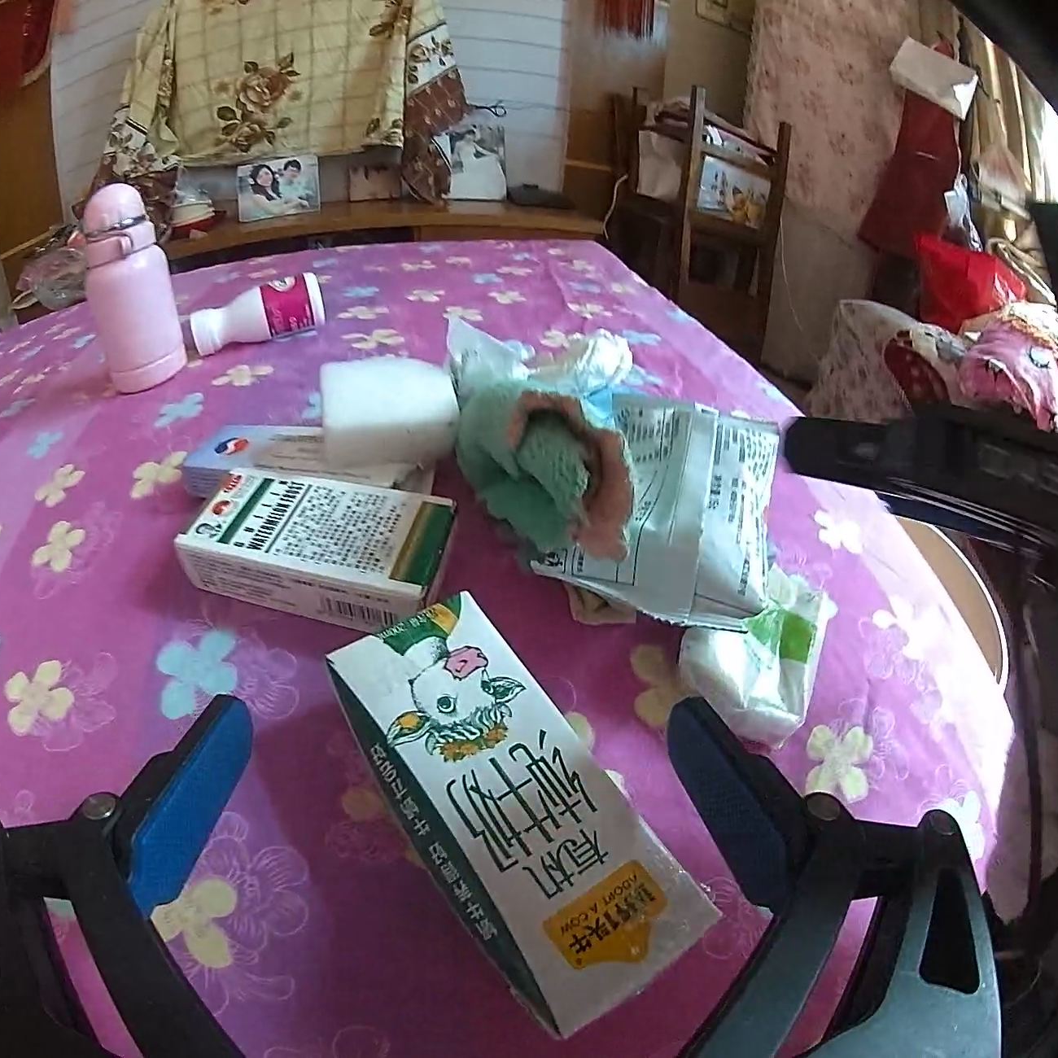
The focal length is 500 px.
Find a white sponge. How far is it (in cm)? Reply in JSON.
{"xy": [386, 409], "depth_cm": 19.6}
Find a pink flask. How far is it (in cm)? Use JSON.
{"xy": [128, 281], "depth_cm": 25.7}
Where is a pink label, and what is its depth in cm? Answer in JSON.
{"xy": [286, 299], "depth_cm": 33.9}
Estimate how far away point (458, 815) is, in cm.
10.3
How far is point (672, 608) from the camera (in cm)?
14.7
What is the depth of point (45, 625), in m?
0.17
